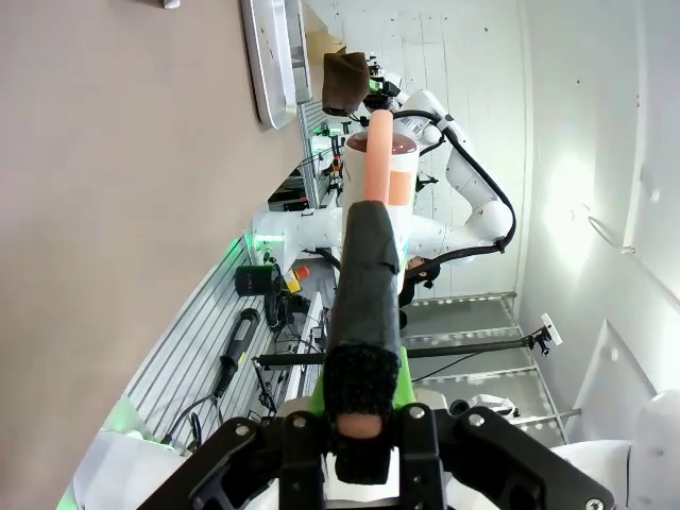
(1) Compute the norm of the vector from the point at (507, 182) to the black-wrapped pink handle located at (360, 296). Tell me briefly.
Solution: Roughly 455 cm in a straight line.
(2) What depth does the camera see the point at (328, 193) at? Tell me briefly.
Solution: Roughly 262 cm from the viewpoint.
